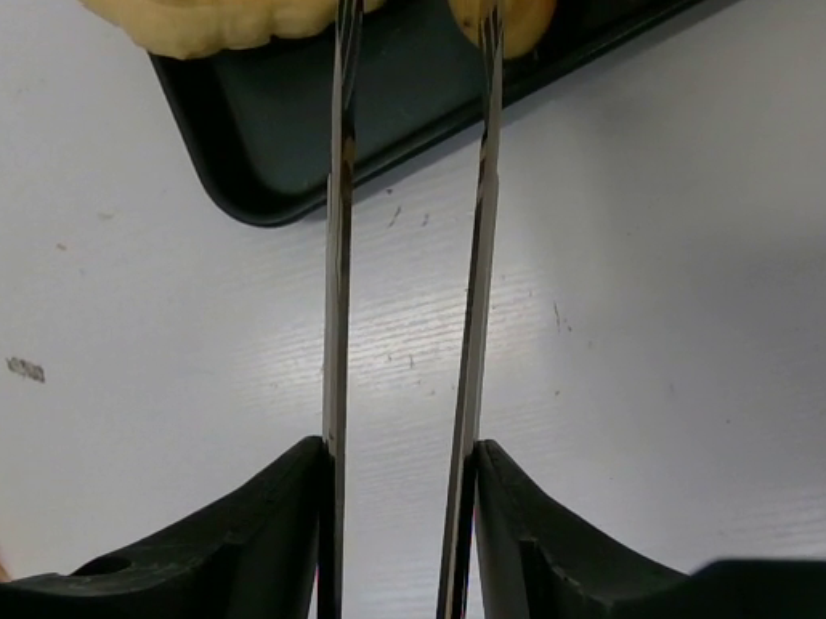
[request] Which way should I jog the tool to line it up with the black tray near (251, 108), left or right?
[reply] left
[request] How far forward must the end effector still travel before its fingertips draw level with the black tray?
[reply] about 0.204 meters
